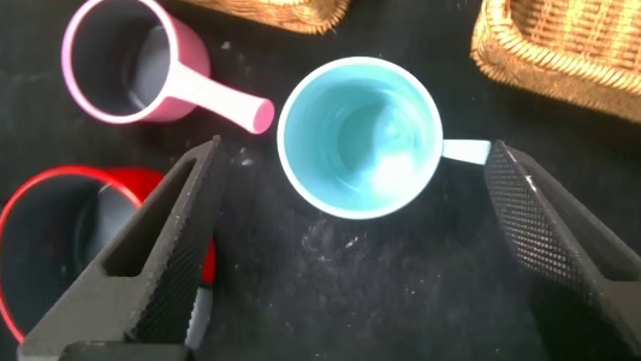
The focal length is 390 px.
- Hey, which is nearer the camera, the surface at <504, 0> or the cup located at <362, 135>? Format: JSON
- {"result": "surface at <504, 0>"}
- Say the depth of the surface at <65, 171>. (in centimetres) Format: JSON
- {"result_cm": 26.1}
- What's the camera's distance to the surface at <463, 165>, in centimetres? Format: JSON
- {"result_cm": 26.8}
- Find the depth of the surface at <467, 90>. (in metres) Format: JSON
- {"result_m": 0.263}
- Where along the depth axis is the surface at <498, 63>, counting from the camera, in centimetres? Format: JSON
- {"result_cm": 23.9}
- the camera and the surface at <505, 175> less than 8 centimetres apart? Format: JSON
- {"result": false}
